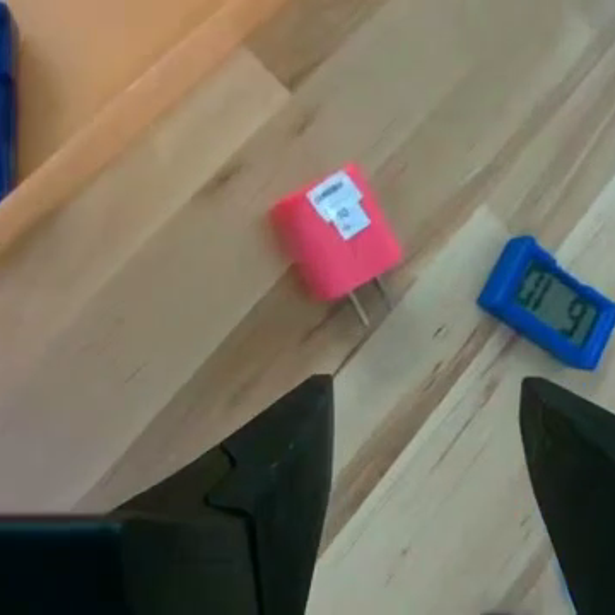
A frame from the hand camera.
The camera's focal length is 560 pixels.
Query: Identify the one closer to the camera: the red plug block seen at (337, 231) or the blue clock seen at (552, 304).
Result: The red plug block
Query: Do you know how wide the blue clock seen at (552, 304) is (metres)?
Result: 0.04 m
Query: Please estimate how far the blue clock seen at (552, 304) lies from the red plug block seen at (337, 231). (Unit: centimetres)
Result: 11 cm
